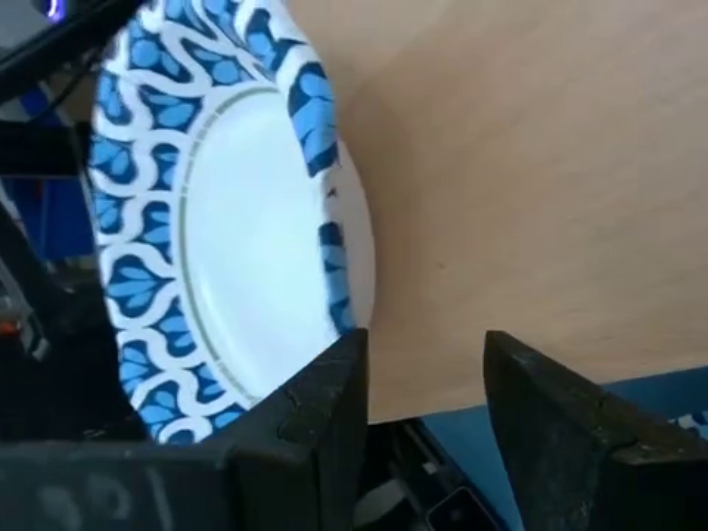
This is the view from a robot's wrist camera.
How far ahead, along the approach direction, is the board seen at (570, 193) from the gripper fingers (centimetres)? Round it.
2
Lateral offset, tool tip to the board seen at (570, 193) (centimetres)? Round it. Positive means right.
3
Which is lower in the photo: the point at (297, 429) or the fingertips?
the point at (297, 429)
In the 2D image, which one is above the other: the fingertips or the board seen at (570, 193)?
the board seen at (570, 193)
